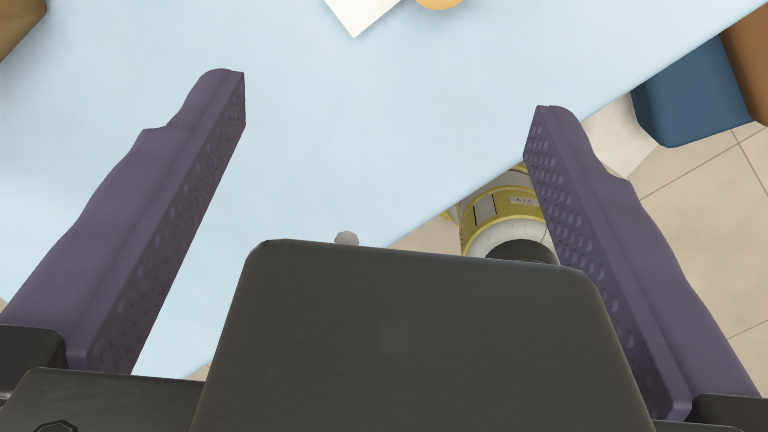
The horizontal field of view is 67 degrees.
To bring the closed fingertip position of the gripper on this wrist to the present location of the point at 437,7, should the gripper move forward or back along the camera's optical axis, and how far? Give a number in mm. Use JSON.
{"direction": "forward", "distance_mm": 307}

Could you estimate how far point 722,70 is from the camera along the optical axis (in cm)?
108.5

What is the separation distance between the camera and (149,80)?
0.58 m

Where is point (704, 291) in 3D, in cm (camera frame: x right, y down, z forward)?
(82.4, 19.4, 149.8)

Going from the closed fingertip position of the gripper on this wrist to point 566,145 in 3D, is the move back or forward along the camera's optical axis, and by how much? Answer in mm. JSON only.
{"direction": "back", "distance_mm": 22}

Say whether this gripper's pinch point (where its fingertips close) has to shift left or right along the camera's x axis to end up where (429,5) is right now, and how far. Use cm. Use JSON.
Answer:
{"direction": "right", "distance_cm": 3.6}

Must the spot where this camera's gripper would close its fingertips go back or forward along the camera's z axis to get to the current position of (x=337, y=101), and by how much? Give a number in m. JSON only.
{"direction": "forward", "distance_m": 0.406}

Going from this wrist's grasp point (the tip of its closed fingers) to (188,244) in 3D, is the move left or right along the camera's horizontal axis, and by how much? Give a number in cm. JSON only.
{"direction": "left", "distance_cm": 4.1}

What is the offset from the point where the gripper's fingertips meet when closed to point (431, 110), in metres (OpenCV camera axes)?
(0.045, -0.074, 0.403)

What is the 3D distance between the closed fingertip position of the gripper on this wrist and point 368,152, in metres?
0.43

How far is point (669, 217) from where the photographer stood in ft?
4.64

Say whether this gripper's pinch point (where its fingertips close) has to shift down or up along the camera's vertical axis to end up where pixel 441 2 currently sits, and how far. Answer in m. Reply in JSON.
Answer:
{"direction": "up", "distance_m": 0.143}

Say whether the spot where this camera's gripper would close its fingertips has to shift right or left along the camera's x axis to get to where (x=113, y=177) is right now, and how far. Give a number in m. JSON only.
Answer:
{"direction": "left", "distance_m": 0.053}

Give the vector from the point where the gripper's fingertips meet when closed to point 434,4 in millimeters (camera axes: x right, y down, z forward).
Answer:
(39, -142, 305)

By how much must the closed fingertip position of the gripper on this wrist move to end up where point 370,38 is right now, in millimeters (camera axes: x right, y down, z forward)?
(-14, -137, 377)

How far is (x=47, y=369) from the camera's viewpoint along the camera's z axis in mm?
63

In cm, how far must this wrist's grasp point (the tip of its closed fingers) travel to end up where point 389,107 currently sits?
41.2

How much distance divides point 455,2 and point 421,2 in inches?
1.08
